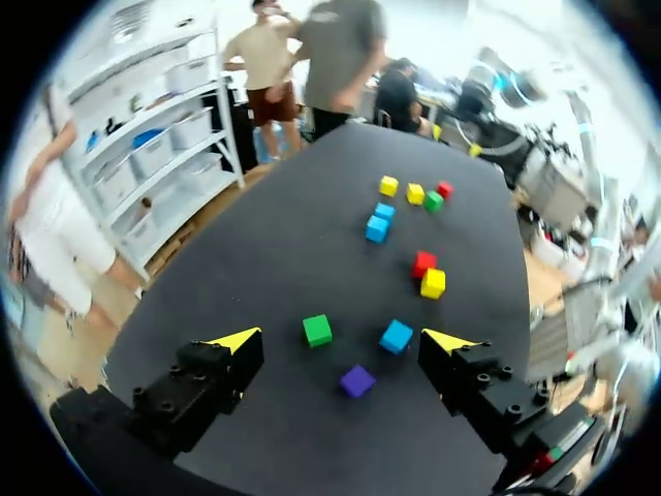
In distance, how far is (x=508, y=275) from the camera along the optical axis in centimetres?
34.6

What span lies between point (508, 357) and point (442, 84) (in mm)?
2901

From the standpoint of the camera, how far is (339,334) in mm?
282

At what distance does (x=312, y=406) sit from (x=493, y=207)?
0.620 m

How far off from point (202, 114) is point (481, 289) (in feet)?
5.679

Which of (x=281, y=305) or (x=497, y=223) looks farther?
(x=497, y=223)

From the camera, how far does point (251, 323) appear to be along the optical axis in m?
0.283

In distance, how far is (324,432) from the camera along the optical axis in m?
0.195

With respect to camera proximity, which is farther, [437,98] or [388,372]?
[437,98]

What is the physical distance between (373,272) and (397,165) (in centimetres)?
38.6

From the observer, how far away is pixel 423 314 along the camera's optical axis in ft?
0.987

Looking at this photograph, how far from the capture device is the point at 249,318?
0.289 meters

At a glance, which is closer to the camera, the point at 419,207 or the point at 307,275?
the point at 307,275

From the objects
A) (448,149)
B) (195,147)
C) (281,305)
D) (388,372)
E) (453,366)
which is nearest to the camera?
(453,366)

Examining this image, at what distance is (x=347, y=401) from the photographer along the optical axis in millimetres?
223

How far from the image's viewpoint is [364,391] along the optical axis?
8.23 inches

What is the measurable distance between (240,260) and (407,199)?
1.240 feet

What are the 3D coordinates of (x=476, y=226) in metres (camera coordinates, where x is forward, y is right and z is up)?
(0.431, 0.316, 0.060)

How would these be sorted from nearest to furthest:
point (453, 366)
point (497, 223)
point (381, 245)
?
point (453, 366)
point (381, 245)
point (497, 223)

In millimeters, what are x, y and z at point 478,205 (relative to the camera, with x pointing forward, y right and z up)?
(488, 370, 127)

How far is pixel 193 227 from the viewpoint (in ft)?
4.556

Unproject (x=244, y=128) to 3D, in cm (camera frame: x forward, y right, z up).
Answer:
(159.4, -86.7, 111.7)

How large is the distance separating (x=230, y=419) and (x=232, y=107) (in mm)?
2001
